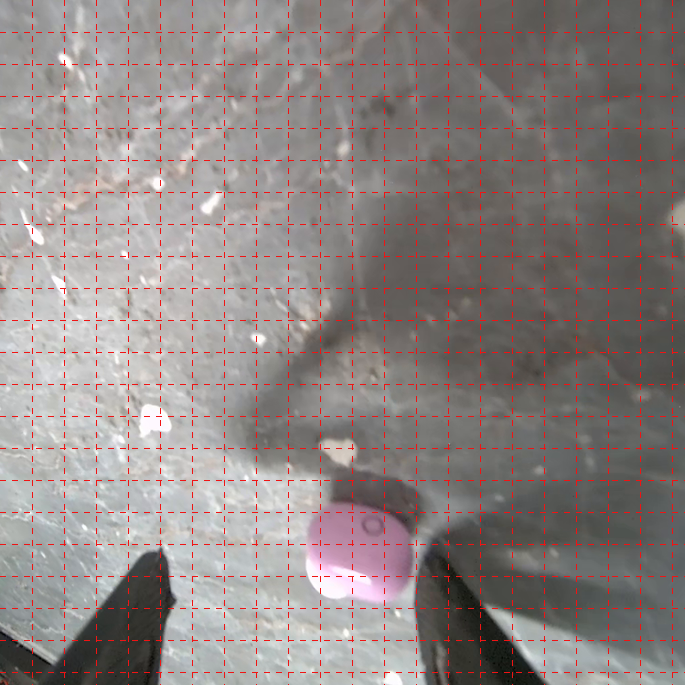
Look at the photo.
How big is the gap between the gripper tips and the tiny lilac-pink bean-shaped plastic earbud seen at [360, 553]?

17 mm

